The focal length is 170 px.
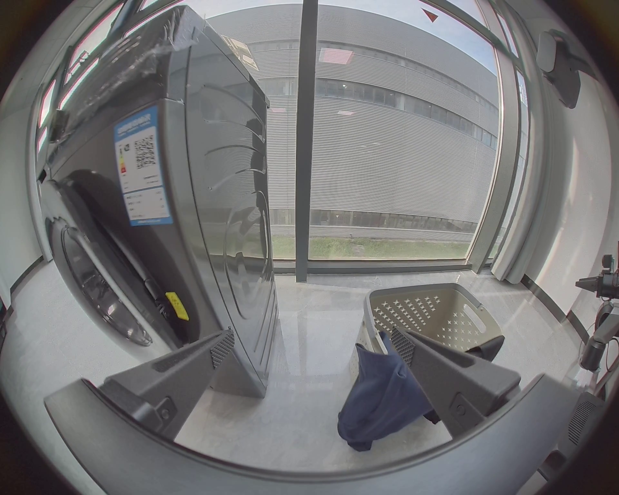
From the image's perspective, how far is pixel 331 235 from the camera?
1.042 meters

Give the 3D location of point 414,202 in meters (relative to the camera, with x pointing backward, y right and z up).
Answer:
(-0.945, 0.670, 0.287)

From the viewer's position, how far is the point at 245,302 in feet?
1.046

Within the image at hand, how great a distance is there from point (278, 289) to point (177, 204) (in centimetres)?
84.5

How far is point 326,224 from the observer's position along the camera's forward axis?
1.005 m

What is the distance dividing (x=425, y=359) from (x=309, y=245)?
1.012 metres

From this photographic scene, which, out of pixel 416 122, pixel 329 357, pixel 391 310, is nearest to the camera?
pixel 391 310

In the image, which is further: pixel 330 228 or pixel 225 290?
pixel 330 228

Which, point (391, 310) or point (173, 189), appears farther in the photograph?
point (391, 310)

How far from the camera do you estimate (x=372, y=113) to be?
70.5 cm

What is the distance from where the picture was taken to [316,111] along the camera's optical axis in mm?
704

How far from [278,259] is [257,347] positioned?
2.435ft

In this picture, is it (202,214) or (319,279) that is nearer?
(202,214)

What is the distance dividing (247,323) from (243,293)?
7.3 cm

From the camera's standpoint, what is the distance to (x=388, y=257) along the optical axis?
113.8cm

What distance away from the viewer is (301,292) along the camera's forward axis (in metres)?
0.916

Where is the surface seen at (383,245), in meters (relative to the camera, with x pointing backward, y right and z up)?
(-1.086, 0.506, 0.014)

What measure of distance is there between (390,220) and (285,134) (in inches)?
31.23

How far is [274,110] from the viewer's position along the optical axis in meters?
0.671

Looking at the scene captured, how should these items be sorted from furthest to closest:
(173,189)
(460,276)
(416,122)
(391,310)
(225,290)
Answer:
(460,276) > (416,122) > (391,310) > (225,290) > (173,189)

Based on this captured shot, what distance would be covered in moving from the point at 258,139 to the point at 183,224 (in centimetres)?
32.0

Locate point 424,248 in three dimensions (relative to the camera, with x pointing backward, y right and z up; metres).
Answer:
(-1.115, 0.864, -0.013)

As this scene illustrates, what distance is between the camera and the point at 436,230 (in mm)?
1045
